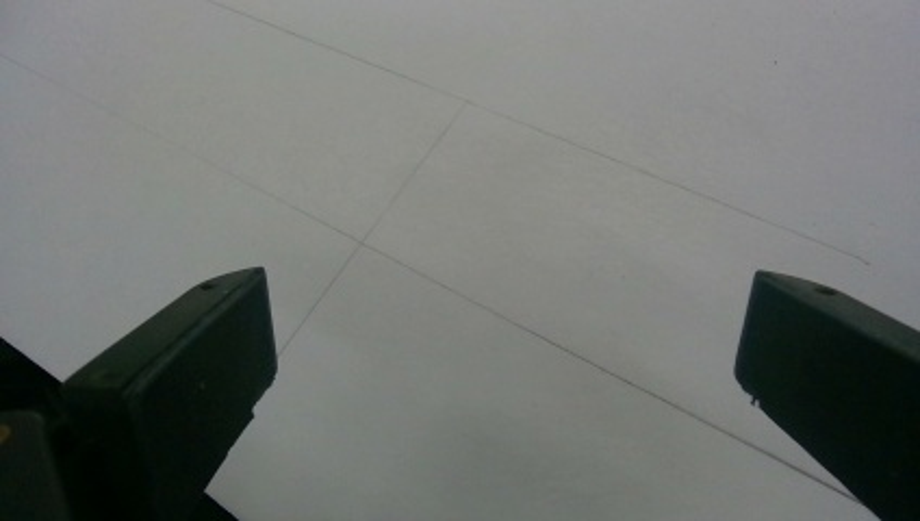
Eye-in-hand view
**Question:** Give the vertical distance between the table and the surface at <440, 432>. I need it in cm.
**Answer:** about 0 cm

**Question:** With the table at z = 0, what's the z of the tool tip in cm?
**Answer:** about 8 cm

